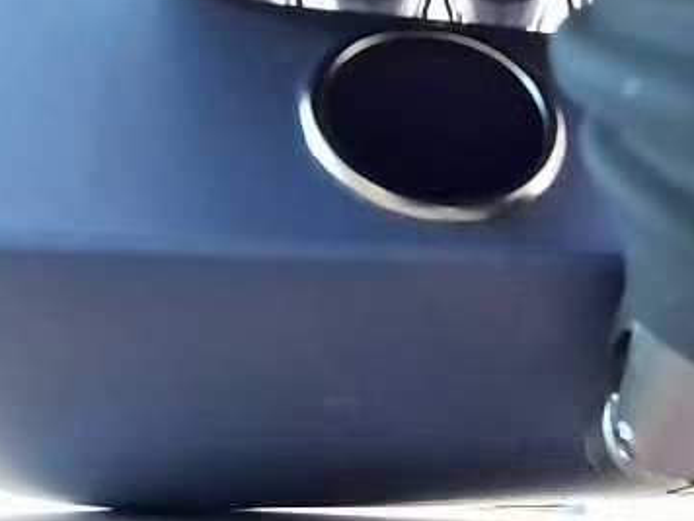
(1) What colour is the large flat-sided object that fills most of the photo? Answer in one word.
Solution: Blue
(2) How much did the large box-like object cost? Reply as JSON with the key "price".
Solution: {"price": "can't tell from the photo"}
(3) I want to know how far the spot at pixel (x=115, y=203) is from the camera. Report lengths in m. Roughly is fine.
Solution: 0.07 metres
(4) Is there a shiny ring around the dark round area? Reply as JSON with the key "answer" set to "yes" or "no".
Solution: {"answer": "yes"}
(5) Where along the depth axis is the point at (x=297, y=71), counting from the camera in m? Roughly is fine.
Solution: 0.08 metres
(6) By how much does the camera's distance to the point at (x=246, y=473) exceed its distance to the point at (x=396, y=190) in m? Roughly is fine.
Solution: 0.04 metres
